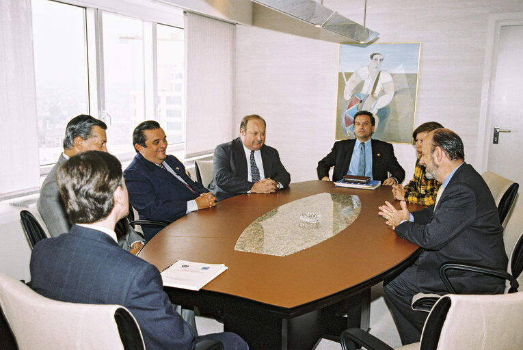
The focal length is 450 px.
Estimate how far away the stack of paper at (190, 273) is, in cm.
196.6
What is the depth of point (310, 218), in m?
2.918
